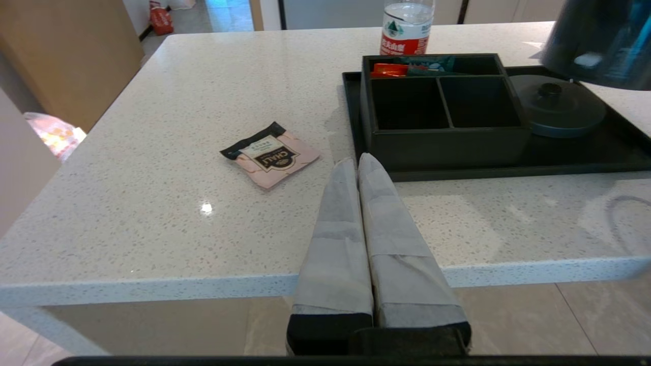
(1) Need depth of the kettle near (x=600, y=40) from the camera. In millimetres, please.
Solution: approx. 286 mm
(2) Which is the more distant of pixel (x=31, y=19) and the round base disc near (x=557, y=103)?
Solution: pixel (x=31, y=19)
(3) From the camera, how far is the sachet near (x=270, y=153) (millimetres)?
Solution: approx. 392 mm
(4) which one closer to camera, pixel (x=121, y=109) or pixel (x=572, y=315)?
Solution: pixel (x=121, y=109)
